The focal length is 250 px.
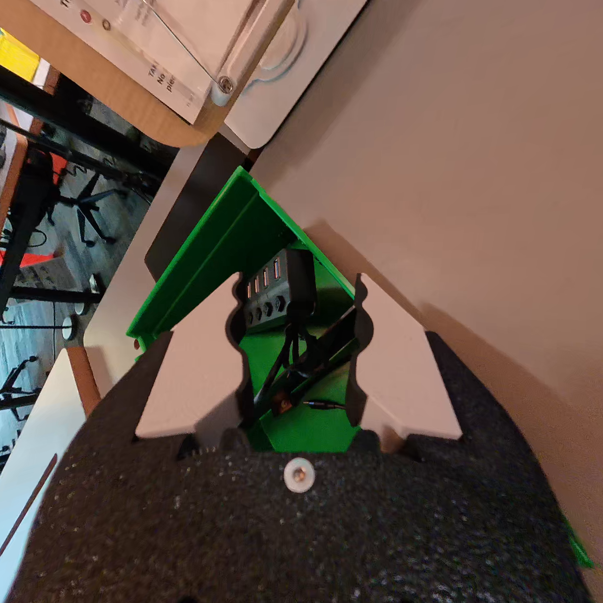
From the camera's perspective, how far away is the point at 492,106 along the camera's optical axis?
20.5 centimetres

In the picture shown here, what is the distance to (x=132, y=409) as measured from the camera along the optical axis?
0.066m

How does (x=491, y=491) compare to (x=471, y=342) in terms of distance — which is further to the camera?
(x=471, y=342)

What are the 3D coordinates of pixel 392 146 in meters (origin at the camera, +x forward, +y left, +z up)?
(0.245, -0.088, 0.150)

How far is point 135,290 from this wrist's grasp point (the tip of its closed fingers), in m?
0.436

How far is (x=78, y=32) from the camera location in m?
0.188

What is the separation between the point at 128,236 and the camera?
6.408 feet

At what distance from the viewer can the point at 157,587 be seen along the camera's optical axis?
0.038m

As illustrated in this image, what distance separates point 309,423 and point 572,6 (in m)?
0.398

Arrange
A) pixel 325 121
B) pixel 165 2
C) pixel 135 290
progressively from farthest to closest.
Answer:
1. pixel 135 290
2. pixel 325 121
3. pixel 165 2

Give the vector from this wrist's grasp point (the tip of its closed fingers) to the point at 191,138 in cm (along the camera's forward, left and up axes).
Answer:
(9.1, 10.6, 14.3)

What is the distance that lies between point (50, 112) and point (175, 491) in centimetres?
70.8

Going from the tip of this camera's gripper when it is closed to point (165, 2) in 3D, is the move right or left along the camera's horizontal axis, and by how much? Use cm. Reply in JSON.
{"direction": "left", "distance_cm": 10.1}

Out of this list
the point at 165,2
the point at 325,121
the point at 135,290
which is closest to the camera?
the point at 165,2

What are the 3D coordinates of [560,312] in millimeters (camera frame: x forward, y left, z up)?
(174, -178, -7)

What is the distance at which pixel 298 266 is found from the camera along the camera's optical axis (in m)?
0.168

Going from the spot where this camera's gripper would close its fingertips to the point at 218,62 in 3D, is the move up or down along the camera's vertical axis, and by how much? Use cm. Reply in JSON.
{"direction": "up", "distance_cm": 18.2}

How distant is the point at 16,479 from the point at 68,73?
928 mm

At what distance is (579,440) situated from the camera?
0.537 ft

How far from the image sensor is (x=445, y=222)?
215mm

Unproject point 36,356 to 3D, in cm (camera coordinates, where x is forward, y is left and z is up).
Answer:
(281.8, 294.8, -61.1)

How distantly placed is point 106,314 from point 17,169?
1122 millimetres

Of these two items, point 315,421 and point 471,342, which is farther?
point 315,421

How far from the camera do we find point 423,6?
0.790 feet

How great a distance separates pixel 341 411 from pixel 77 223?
10.885ft

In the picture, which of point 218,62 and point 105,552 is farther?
point 218,62

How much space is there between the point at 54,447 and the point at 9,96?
0.659m
